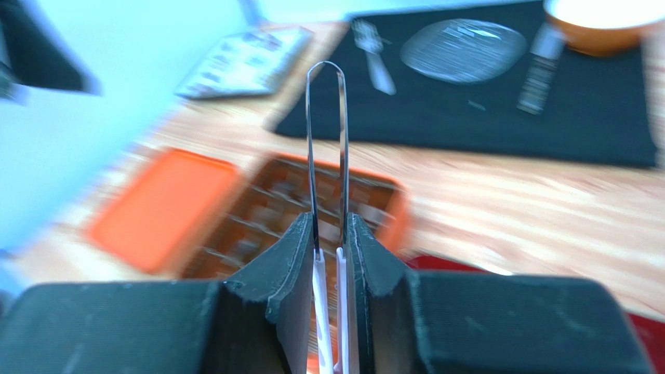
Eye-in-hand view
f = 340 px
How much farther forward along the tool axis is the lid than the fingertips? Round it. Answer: 18 centimetres.
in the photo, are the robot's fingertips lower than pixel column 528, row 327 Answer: No.
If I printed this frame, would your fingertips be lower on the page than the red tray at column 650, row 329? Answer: No.
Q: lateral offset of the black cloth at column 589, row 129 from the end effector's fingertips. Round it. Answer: Right: 28 centimetres.
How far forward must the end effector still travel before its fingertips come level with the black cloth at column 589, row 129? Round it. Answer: 20 centimetres.
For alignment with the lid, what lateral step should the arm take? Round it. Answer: Left: 26 centimetres.
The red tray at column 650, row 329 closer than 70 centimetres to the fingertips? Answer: Yes.
